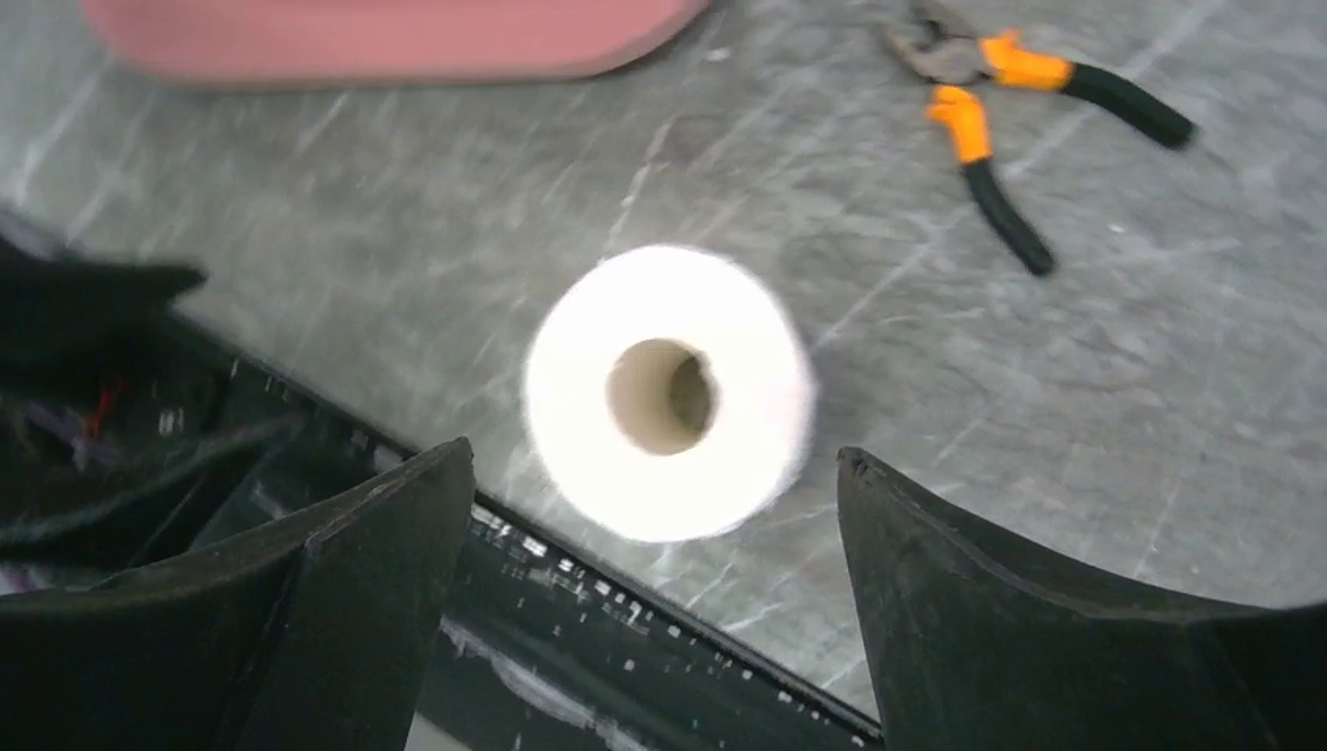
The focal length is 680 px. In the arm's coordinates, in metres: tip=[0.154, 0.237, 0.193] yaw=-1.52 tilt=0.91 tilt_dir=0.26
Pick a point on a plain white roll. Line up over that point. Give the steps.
Plain white roll: at (665, 477)
Spot straight below the gripper: (723, 432)
Gap right in the picture ≈ -0.020 m
Gap up in the picture ≈ -0.016 m
Picture right, in the arm's axes = (cos(yaw), sin(yaw)) = (cos(-1.52), sin(-1.52)) = (0.051, -0.999)
Picture up, in the arm's axes = (-sin(yaw), cos(yaw)) = (0.999, 0.051)
Move = gap right × picture right + gap up × picture up = -0.020 × (0.051, -0.999) + (-0.016) × (0.999, 0.051) = (-0.017, 0.019) m
Target = tip + move = (0.154, 0.237) + (-0.017, 0.019) = (0.137, 0.256) m
Distance to move = √((-0.017)² + 0.019²) = 0.025 m
Lined up before the move (within 0.02 m)? 0.025 ≥ 0.02, so no
